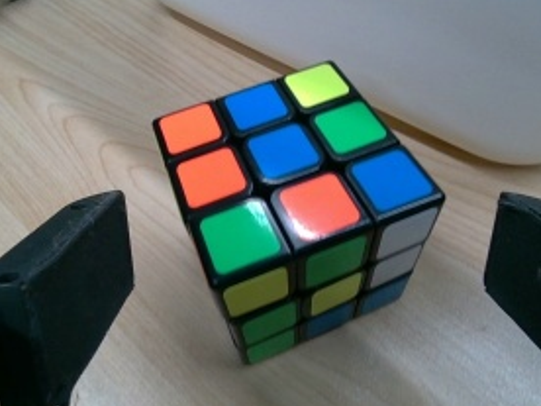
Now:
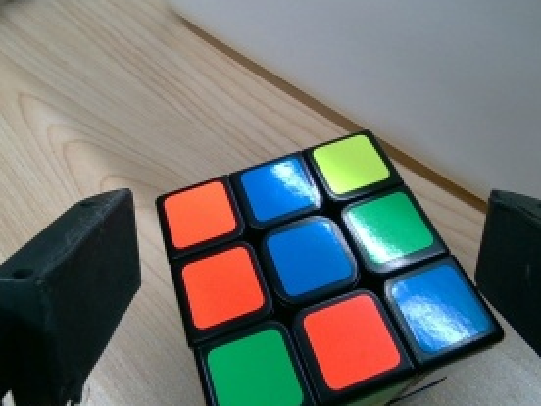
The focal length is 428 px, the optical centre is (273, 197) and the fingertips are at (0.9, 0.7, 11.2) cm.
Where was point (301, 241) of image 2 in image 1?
[277, 140]
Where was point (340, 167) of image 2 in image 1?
[308, 88]
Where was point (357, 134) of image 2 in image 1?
[322, 64]
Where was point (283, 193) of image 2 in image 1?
[260, 108]
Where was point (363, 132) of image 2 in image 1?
[327, 62]
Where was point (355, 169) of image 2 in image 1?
[321, 89]
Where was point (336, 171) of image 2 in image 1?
[304, 91]
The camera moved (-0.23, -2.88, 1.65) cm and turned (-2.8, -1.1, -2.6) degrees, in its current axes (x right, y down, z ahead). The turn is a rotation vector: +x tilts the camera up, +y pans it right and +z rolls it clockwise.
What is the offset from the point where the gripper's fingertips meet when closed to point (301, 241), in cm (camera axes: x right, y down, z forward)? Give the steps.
In image 1: (277, 140)
Lens distortion: small
Corrected for the turn = (277, 140) rotated by (2.8, 1.1, 2.6) degrees = (288, 119)
Shift in y = 119 − 241 = -122 px
Pixels from centre = 119 − 197 = -78 px
Depth = (focal length × move down − pixels from centre × move ahead) ÷ shift = (428 × (-2.88) − (-78) × 1.65) ÷ (-122) = (-1232.64 − (-128.7)) ÷ (-122) = -1103.94 ÷ (-122) = 9.0 cm
Right of the camera = (x − centre x) × depth ÷ focal length = (301 − 273) × 9.0 ÷ 428 = 0.6 cm
Down from the camera = (y − centre y) × depth ÷ focal length = (241 − 197) × 9.0 ÷ 428 = 0.9 cm
From the fingertips = (right, down, depth) − fingertips = (0.6, 0.9, 9.0) − (0.9, 0.7, 11.2) = (-0.3, 0.2, -2.2) cm
If I closed now, would that point be between the fingertips? yes
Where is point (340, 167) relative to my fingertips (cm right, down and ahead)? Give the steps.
In image 1: (308, 88)
Lens distortion: small
Corrected for the turn = (308, 88) rotated by (2.8, 1.1, 2.6) degrees = (322, 67)
Shift in y = 67 − 167 = -100 px
Pixels from centre = 67 − 197 = -130 px
Depth = (focal length × move down − pixels from centre × move ahead) ÷ shift = (428 × (-2.88) − (-130) × 1.65) ÷ (-100) = (-1232.64 − (-214.5)) ÷ (-100) = -1018.14 ÷ (-100) = 10.2 cm
Right of the camera = (x − centre x) × depth ÷ focal length = (340 − 273) × 10.2 ÷ 428 = 1.6 cm
Down from the camera = (y − centre y) × depth ÷ focal length = (167 − 197) × 10.2 ÷ 428 = -0.7 cm
From the fingertips = (right, down, depth) − fingertips = (1.6, -0.7, 10.2) − (0.9, 0.7, 11.2) = (0.7, -1.4, -1.0) cm
If I closed now, would that point be between the fingertips? maybe
